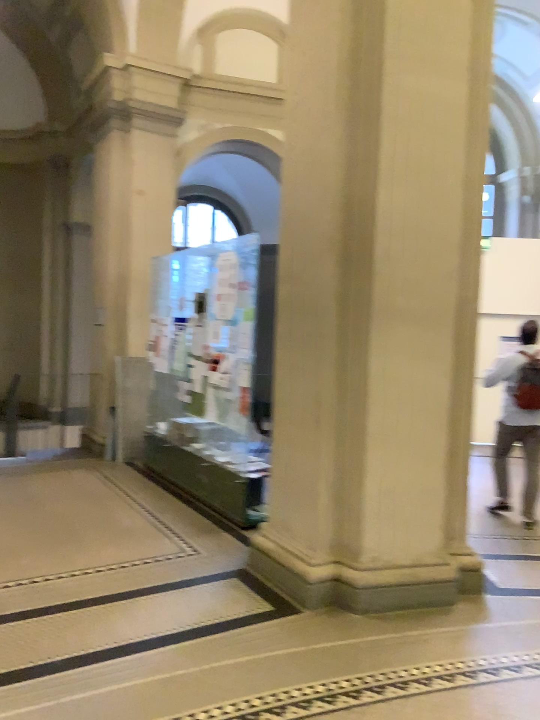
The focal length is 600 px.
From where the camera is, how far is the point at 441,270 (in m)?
3.70

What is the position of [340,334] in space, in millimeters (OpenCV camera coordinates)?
(425, -104, 3576)

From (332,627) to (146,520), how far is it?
2.03m

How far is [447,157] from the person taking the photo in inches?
145

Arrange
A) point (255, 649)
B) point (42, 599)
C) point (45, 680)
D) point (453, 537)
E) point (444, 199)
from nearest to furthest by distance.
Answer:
point (45, 680)
point (255, 649)
point (42, 599)
point (444, 199)
point (453, 537)

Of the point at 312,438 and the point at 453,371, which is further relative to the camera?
the point at 453,371

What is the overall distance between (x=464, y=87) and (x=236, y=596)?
3418 millimetres

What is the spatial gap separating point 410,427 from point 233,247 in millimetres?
2125

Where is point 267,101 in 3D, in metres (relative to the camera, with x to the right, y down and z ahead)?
(-0.01, -1.69, 4.04)

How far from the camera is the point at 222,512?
4895mm

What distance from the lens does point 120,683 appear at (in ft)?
8.83

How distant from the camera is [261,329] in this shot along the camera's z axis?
13.9 feet

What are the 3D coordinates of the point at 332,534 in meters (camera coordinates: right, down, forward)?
(0.38, 1.09, 3.61)

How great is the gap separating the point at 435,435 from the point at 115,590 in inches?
85.8

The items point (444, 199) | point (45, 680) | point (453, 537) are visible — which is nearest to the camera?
point (45, 680)

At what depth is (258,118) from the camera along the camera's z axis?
403cm

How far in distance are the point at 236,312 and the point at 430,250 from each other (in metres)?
1.74

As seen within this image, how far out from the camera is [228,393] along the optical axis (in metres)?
4.92

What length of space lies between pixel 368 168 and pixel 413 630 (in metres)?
2.60

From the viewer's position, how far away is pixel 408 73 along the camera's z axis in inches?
139

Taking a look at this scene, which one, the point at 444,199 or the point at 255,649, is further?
the point at 444,199

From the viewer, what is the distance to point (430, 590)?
366cm

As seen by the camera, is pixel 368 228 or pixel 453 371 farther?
pixel 453 371
